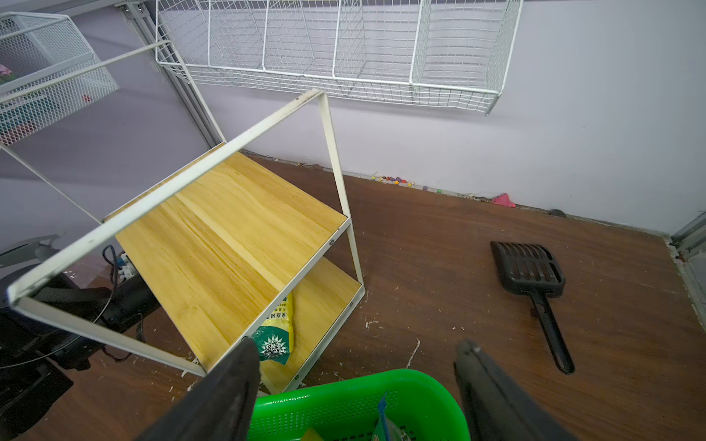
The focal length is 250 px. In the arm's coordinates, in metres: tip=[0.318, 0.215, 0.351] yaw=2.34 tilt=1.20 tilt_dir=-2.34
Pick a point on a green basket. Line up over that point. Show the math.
Green basket: at (344, 405)
Where the gripper would land: (375, 425)
Offset right in the image ≈ -0.036 m
Offset up in the image ≈ 0.016 m
Image right, in the arm's axes = (cos(yaw), sin(yaw)) = (cos(2.34), sin(2.34)) = (-0.696, 0.718)
Image up, in the arm's axes = (-sin(yaw), cos(yaw)) = (-0.718, -0.696)
Move = offset right × image right + offset up × image up = -0.036 × (-0.696, 0.718) + 0.016 × (-0.718, -0.696) = (0.014, -0.037) m
Target = tip + move = (0.318, 0.215) + (0.014, -0.037) = (0.332, 0.178) m
Length of the move = √(0.014² + (-0.037)²) = 0.040 m
Lined up to begin with (within 0.02 m)? 0.040 ≥ 0.02, so no
